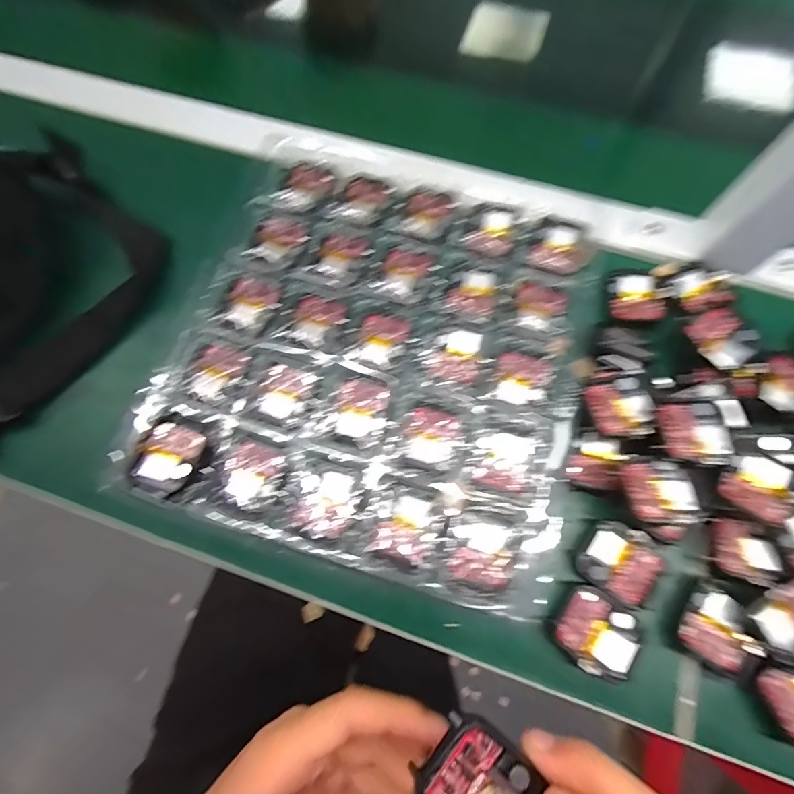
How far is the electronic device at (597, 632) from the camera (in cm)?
21.2
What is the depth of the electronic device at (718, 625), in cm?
21.2
